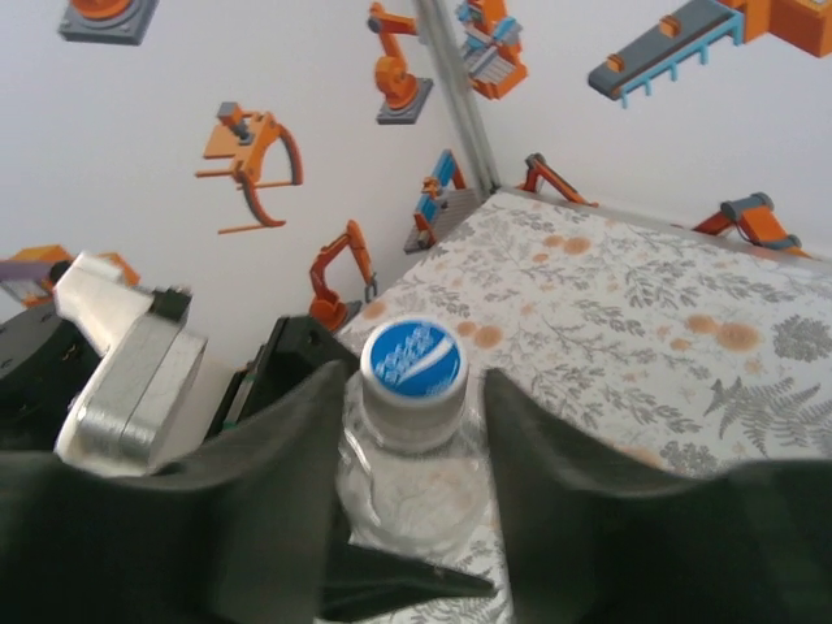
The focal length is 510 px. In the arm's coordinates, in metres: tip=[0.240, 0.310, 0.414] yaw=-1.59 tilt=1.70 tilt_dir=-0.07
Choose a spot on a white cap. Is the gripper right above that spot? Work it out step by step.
White cap: pixel (414, 363)
Where the gripper would land: (412, 375)
Error right in the picture ≈ 0.005 m
Error up in the picture ≈ -0.007 m (as if seen from straight overhead; perspective puts the point's pixel above the landing spot)
Picture right, in the arm's axes = (cos(yaw), sin(yaw)) = (cos(-1.59), sin(-1.59)) = (-0.019, -1.000)
Picture up, in the arm's axes = (-sin(yaw), cos(yaw)) = (1.000, -0.019)
Move = error right × picture right + error up × picture up = 0.005 × (-0.019, -1.000) + (-0.007) × (1.000, -0.019) = (-0.007, -0.005) m
New position = tip + move = (0.240, 0.310) + (-0.007, -0.005) = (0.233, 0.305) m
Length of the move = √((-0.007)² + (-0.005)²) = 0.009 m
Lined up (within 0.02 m)? 0.009 < 0.02, so yes
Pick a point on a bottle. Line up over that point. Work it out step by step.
Bottle: pixel (411, 471)
Where the gripper would land: (412, 375)
Error right in the picture ≈ -0.012 m
Error up in the picture ≈ -0.012 m
Picture right, in the arm's axes = (cos(yaw), sin(yaw)) = (cos(-1.59), sin(-1.59)) = (-0.019, -1.000)
Picture up, in the arm's axes = (-sin(yaw), cos(yaw)) = (1.000, -0.019)
Move = error right × picture right + error up × picture up = -0.012 × (-0.019, -1.000) + (-0.012) × (1.000, -0.019) = (-0.012, 0.012) m
New position = tip + move = (0.240, 0.310) + (-0.012, 0.012) = (0.228, 0.322) m
Length of the move = √((-0.012)² + 0.012²) = 0.017 m
Lined up to begin with (within 0.02 m)? 0.017 < 0.02, so yes
